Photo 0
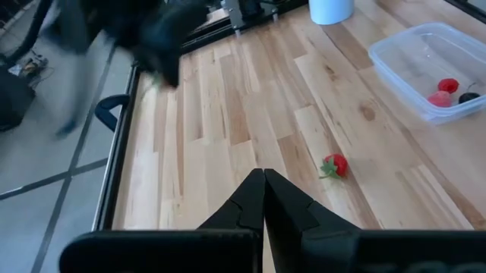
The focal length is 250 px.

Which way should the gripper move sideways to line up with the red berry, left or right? right
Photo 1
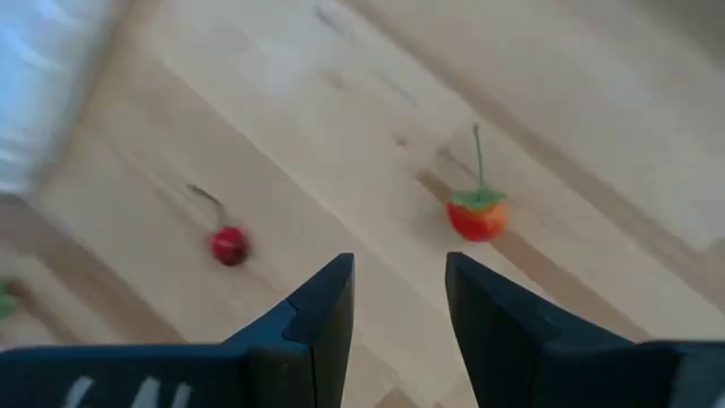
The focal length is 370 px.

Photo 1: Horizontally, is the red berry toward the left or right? left
